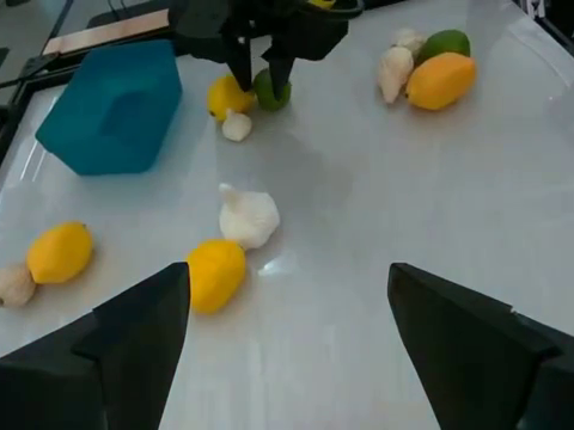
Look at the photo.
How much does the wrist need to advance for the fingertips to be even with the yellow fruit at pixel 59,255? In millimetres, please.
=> Around 227mm
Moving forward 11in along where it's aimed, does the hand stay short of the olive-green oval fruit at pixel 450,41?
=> Yes
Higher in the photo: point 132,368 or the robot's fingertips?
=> The robot's fingertips
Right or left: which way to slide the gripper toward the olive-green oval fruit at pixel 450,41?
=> Right
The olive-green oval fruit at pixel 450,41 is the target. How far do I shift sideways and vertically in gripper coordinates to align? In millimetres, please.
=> 198mm to the right, then 95mm up
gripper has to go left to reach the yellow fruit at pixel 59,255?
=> Yes
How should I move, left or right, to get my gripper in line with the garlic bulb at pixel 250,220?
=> Left
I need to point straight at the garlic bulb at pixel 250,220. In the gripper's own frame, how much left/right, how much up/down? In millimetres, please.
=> 18mm to the left, then 63mm down
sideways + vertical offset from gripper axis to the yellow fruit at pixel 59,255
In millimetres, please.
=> 195mm to the left, then 98mm down
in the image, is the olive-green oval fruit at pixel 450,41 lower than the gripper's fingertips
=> No
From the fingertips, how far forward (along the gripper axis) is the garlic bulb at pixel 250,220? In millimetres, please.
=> Around 226mm
